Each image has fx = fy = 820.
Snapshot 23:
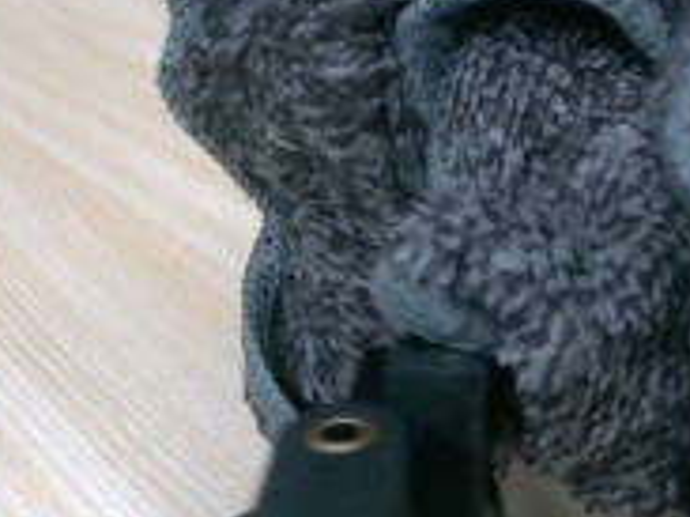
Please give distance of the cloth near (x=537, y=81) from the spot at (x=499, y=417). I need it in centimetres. 3.4 cm.
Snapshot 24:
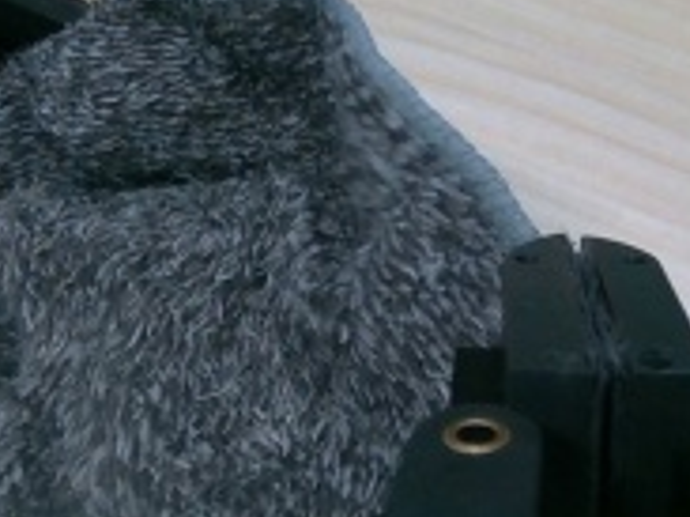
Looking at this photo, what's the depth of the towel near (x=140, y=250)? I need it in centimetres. 22.5 cm.
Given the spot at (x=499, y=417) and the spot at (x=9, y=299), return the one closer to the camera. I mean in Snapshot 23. The spot at (x=499, y=417).
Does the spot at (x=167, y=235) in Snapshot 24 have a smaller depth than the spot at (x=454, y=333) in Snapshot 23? No.
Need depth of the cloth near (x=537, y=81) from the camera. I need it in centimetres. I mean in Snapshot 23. 8.2 cm.
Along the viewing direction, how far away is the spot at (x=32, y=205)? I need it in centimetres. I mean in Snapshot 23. 23.8 cm.
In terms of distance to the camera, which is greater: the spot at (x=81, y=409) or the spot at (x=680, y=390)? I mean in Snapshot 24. The spot at (x=81, y=409).
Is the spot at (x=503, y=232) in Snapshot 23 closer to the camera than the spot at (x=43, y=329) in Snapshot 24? Yes.
